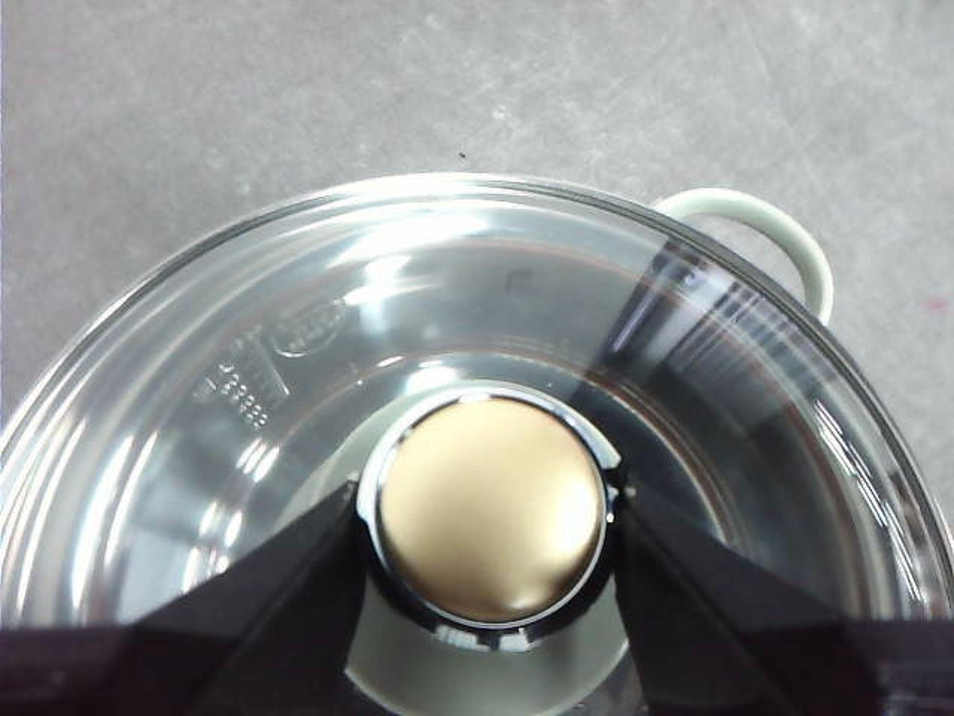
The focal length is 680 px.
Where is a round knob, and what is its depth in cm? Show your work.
Pixel: (492, 491)
Edge pixels: (380, 510), (604, 510)
Span in the image = 604 − 380 = 224 px
Real span ≈ 3.5 cm
Distance from the camera = focal length × real span / span in the image = 680 × 3.5 / 224 = 10.6 cm
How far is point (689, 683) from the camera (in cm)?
8.8
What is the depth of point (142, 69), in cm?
41.9
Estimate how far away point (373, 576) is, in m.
0.105
